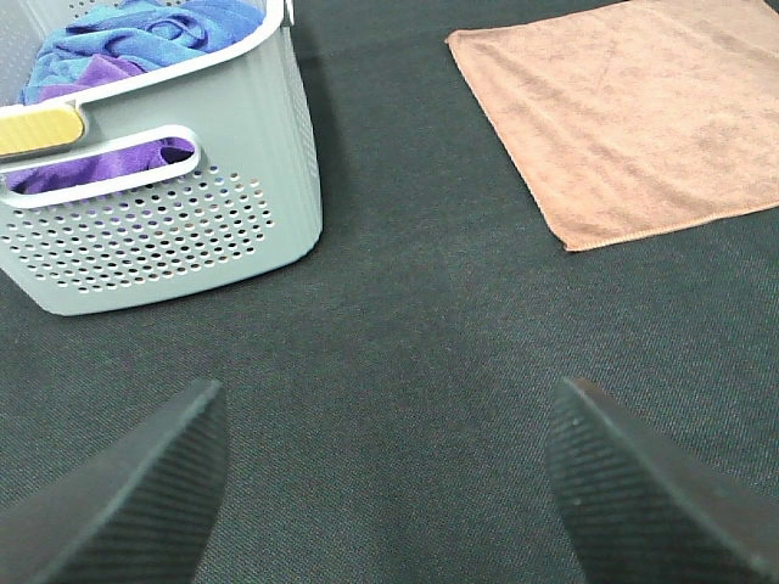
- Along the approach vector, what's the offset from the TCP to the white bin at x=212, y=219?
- Approx. 11.9 in
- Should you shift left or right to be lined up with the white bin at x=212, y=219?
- Left
